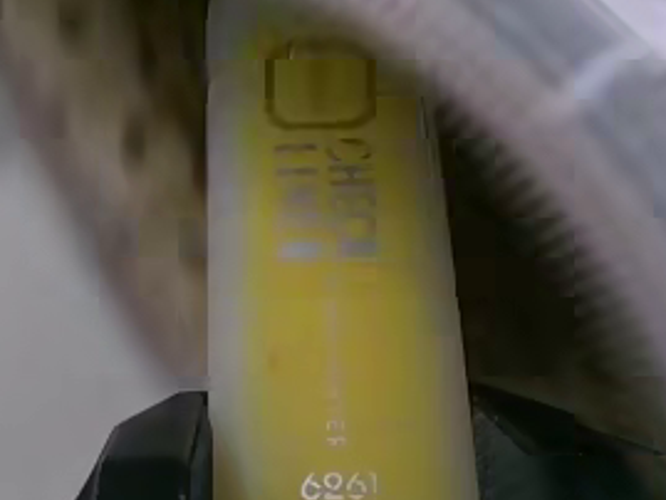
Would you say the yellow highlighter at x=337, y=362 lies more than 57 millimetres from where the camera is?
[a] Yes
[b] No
[a] Yes
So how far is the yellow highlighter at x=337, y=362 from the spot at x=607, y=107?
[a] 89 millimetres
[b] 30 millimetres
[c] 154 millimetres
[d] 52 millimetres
[b] 30 millimetres
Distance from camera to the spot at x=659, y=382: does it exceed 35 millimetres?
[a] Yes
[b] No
[a] Yes
